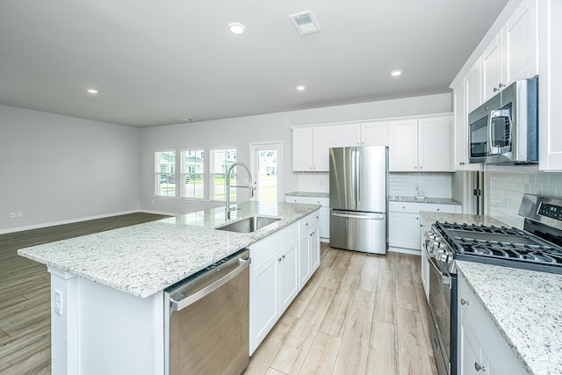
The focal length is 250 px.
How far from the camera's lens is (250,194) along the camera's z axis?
7.95ft

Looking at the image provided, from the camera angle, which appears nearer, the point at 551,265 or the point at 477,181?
the point at 551,265

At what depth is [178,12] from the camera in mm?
2131

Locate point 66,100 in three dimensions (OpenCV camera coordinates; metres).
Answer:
(-4.15, -1.68, 4.76)

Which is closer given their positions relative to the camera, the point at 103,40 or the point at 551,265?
the point at 551,265

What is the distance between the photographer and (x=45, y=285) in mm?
2883

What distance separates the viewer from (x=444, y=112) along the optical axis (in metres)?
4.05

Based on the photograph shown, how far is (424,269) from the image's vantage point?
2547 mm

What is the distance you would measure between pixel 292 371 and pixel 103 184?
24.6 feet

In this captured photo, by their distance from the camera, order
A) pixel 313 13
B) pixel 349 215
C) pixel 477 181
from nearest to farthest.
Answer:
1. pixel 313 13
2. pixel 477 181
3. pixel 349 215

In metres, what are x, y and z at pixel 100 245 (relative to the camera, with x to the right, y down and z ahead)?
(-1.09, 0.35, 1.49)

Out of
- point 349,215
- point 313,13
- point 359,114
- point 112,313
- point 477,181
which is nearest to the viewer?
point 112,313

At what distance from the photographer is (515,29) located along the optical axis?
1.39 metres

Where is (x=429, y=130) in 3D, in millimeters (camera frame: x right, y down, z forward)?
(2387, -915, 3949)

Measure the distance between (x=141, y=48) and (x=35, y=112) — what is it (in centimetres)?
495

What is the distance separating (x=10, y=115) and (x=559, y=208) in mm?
8481

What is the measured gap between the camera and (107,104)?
5086mm

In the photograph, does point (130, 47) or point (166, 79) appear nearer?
point (130, 47)

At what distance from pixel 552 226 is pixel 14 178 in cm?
843

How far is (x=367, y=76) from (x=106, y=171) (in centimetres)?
725

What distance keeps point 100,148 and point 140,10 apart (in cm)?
612

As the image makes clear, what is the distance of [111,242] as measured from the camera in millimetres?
1550

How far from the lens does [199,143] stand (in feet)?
22.7
